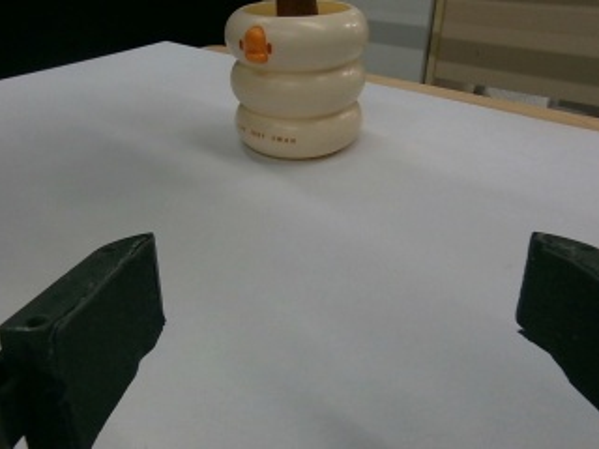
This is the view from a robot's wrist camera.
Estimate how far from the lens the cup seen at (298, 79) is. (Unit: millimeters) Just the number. 278
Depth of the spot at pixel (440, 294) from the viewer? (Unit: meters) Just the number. 0.200
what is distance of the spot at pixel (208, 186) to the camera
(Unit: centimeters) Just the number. 28.8
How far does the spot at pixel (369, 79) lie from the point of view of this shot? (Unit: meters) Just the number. 0.507
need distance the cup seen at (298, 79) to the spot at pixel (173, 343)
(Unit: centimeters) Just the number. 18.9
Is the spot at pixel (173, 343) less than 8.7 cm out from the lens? no
